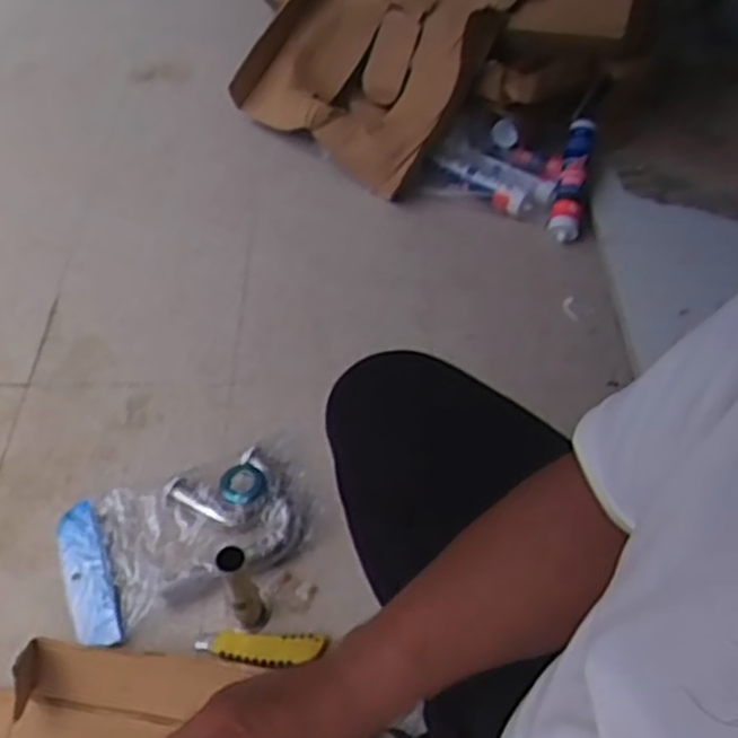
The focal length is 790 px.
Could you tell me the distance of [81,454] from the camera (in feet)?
3.71

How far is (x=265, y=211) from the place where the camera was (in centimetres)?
138.8

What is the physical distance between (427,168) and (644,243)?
16.84 inches

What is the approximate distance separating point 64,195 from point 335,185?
563mm

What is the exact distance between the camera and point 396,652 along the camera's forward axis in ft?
1.54

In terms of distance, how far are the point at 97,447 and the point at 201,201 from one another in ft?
2.03

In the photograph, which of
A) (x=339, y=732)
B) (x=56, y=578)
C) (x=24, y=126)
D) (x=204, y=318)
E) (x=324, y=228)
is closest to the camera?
(x=339, y=732)

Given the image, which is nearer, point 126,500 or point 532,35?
point 126,500

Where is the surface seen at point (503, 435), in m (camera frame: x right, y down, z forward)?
(0.117, 0.057, 0.679)

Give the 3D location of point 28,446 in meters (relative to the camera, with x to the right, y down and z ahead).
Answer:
(-0.489, 0.111, 1.130)

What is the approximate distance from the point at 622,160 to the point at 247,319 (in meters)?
0.81

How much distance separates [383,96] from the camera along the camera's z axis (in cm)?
173.1

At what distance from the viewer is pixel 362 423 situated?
2.222ft

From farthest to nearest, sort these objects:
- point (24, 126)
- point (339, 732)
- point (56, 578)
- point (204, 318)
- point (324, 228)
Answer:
point (24, 126), point (324, 228), point (204, 318), point (56, 578), point (339, 732)

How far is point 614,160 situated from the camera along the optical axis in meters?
1.52

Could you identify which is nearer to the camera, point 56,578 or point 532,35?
point 56,578

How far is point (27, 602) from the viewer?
0.97 meters

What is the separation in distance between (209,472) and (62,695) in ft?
1.05

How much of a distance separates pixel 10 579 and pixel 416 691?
71.3 cm

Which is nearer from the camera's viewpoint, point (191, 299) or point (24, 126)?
point (191, 299)

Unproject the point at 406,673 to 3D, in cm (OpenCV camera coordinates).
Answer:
(2.3, 18.1, 46.9)

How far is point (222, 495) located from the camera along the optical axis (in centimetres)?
104.1

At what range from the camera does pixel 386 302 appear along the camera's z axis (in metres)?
1.33
